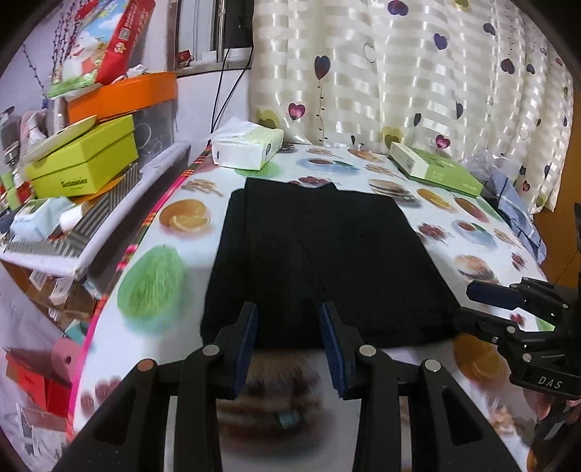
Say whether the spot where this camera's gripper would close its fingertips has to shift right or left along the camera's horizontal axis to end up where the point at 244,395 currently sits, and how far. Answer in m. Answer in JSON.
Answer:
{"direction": "left", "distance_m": 0.029}

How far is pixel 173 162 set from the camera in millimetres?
464

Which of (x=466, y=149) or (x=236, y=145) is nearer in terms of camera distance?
(x=236, y=145)

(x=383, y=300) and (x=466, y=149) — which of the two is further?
(x=466, y=149)

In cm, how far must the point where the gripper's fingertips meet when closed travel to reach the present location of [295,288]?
3.7

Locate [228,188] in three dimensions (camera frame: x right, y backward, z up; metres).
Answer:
(-0.089, -0.321, 0.094)

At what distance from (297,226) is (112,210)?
0.31 m

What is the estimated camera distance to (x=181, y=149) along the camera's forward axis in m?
0.50

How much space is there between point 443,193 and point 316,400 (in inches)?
19.01

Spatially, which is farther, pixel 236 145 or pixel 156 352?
pixel 236 145

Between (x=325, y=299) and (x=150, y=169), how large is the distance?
456 millimetres

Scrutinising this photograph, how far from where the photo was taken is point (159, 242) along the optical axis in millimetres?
227

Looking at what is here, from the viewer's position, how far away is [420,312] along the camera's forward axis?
15.9 cm

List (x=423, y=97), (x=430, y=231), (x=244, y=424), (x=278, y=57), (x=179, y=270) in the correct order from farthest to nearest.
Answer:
(x=423, y=97), (x=278, y=57), (x=430, y=231), (x=179, y=270), (x=244, y=424)

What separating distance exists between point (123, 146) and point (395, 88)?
643 millimetres

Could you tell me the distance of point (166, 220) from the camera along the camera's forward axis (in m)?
0.26

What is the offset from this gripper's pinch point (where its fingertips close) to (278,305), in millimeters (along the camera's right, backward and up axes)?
(-6, -27, -5)

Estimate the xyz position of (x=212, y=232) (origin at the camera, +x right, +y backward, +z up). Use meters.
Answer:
(-0.085, -0.245, 0.020)

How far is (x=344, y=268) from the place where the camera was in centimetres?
18.5

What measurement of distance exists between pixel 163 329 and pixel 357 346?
0.15 metres

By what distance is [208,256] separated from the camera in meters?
0.22

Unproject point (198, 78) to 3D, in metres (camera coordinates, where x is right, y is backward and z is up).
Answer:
(-0.232, -0.426, 0.451)

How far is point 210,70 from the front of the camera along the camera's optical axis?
42.1cm

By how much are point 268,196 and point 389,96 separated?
1.648 ft

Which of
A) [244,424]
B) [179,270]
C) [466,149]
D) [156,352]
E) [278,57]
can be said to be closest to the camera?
[244,424]

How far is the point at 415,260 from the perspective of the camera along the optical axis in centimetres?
20.2

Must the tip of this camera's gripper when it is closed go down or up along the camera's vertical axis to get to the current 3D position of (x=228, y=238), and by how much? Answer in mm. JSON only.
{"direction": "up", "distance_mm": 46}
